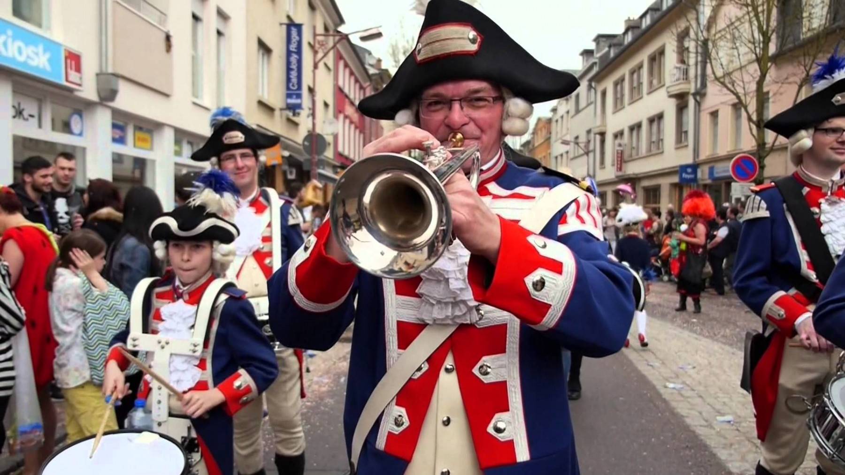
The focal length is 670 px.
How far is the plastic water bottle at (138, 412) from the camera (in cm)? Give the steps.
Edge pixels: (138, 398), (138, 429)
Physical size ≈ 13.8 cm
Size in pixels = 429 - 398 = 31 px
Depth = focal length * physical size / size in pixels = 670 * 13.8 / 31 = 298.3 cm
